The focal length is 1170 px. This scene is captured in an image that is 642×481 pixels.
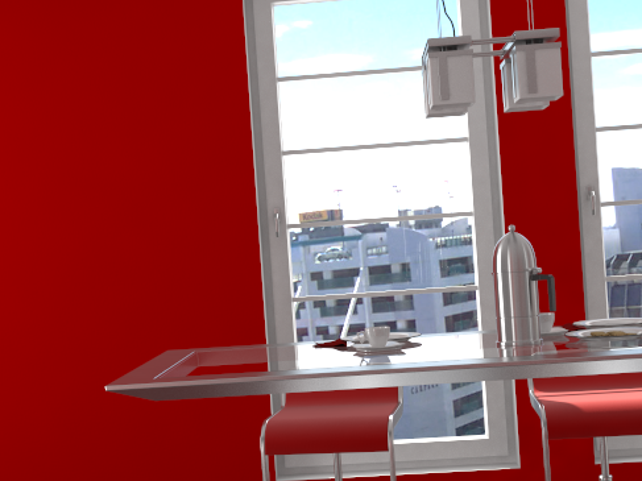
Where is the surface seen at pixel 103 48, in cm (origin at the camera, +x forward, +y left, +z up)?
(484, 90, 80)

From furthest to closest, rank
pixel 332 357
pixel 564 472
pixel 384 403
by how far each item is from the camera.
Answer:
pixel 564 472, pixel 384 403, pixel 332 357

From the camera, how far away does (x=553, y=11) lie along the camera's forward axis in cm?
477

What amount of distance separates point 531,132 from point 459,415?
121 centimetres

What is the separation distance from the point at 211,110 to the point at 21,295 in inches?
43.8

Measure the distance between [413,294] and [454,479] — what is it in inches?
30.6

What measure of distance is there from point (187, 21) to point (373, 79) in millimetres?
809

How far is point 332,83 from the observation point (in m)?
4.93

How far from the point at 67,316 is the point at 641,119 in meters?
2.51

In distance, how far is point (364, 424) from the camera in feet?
11.5

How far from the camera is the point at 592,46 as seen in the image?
489 cm

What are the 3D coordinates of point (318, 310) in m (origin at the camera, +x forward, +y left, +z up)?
(4.93, 0.01, -0.30)

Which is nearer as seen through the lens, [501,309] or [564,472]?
[501,309]

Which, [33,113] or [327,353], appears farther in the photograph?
[33,113]

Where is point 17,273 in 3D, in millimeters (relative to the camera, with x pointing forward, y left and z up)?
(4855, 1271, -138)

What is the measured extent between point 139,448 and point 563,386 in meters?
1.89

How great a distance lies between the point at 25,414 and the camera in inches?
191

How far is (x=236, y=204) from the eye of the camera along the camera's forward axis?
482 cm

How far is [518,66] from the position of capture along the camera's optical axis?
2.71 metres

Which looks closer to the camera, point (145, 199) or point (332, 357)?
point (332, 357)

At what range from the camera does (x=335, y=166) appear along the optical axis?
4.93 meters

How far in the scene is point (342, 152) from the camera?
4926 millimetres

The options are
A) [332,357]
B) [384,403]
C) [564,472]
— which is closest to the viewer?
[332,357]
